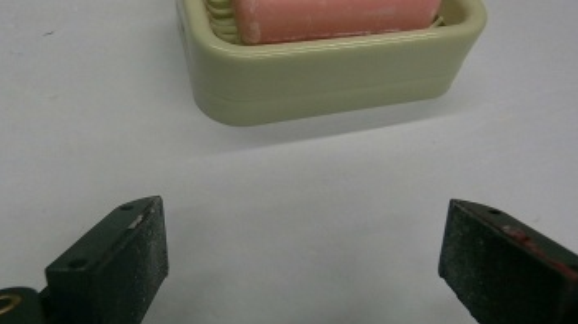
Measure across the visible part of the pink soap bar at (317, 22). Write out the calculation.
Physical size ≈ 7.5 cm
Edges: (237, 22), (432, 22)
Size in pixels = 432 − 237 = 195 px
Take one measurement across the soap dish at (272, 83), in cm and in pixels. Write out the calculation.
Physical size ≈ 11.3 cm
Edges: (188, 62), (461, 62)
Size in pixels = 461 − 188 = 273 px
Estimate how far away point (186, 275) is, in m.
0.116
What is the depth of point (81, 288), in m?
0.063
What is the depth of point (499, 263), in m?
0.077
